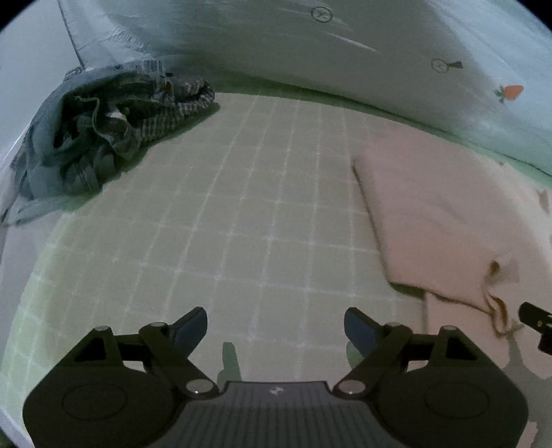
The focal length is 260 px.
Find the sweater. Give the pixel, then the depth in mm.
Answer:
[431,214], 264 mm

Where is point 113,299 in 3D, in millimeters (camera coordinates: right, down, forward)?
(-156, 48, 202)

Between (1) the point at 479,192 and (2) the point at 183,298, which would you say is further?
(1) the point at 479,192

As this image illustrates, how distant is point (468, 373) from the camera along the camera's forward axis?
0.171 feet

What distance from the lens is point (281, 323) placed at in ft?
0.649

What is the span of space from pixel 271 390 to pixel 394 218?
0.250 metres

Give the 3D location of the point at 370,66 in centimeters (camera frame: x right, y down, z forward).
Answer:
(15.1, -29.7, 31.6)

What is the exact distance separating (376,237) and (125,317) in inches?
9.97

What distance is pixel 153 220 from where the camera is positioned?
0.832 ft

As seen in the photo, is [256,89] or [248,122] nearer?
[248,122]

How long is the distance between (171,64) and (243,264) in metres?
0.491

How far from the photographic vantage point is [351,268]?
0.225m

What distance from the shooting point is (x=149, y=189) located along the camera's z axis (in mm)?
280

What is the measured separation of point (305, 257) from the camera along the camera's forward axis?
23.1 centimetres

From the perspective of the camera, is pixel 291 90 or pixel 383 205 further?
pixel 291 90

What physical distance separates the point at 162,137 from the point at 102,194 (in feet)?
0.436

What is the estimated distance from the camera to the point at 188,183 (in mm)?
284

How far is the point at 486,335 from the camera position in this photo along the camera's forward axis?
0.596 feet

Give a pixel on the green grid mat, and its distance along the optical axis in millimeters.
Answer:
[242, 207], 263 millimeters
